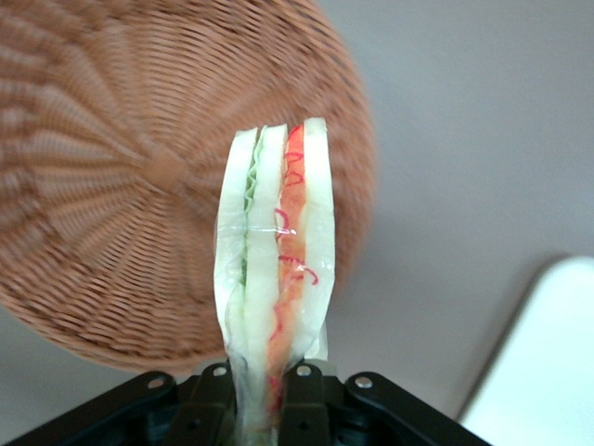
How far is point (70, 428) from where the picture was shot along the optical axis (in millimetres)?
91

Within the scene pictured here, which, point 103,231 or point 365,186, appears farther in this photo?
point 103,231

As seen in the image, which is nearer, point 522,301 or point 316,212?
point 316,212

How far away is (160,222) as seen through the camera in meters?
0.28

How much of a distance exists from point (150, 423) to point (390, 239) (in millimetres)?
231

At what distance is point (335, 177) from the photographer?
0.24 meters

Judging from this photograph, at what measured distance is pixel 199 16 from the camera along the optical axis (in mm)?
244

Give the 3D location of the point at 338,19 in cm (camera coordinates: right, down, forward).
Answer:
(2.8, -15.1, 25.9)

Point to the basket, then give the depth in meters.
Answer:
[111,185], 0.276 meters

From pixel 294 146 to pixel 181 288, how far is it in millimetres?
178

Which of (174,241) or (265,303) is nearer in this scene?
(265,303)

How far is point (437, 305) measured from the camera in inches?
12.18

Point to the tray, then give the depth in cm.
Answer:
(548, 371), 32.2 cm

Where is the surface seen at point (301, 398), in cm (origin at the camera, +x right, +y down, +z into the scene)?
(0.0, 4.8, 10.0)

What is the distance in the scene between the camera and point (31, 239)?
274 mm

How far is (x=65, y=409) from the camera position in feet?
1.10

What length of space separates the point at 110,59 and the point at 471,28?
262mm

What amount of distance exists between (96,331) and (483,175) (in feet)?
1.06

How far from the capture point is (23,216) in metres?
0.27
